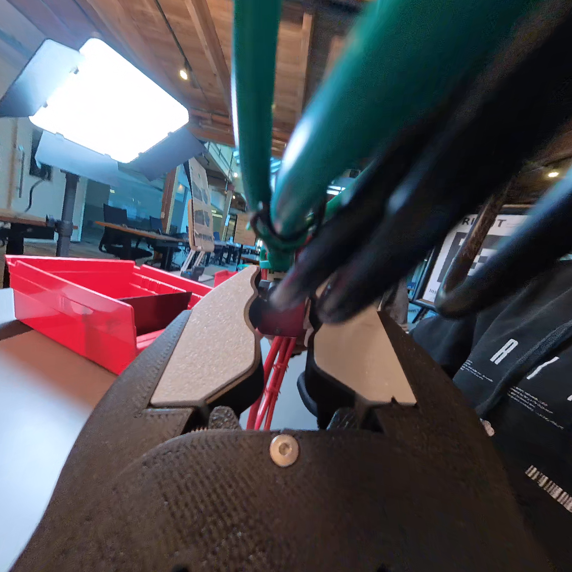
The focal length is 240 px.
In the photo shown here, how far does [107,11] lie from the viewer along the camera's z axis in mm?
2885

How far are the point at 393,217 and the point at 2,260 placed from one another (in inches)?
161.45

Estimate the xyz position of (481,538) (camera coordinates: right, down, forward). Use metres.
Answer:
(0.032, 0.041, 0.039)

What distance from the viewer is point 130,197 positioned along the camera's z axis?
16.276 feet

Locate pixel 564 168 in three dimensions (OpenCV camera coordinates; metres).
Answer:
(4.174, -1.760, 3.594)

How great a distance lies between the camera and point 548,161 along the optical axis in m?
3.669

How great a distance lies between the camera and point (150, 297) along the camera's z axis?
408mm

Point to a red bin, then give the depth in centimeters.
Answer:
(77,303), 32.0 centimeters

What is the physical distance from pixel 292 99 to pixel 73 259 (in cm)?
472.0

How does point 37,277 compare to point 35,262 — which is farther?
point 35,262

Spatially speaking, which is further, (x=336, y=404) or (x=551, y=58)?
(x=336, y=404)

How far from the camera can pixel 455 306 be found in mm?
62

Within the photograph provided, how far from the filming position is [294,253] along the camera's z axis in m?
0.098

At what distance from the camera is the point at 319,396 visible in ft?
0.240

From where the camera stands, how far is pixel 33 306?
0.363 meters

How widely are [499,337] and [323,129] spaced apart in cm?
36.8

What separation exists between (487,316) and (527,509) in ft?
0.693
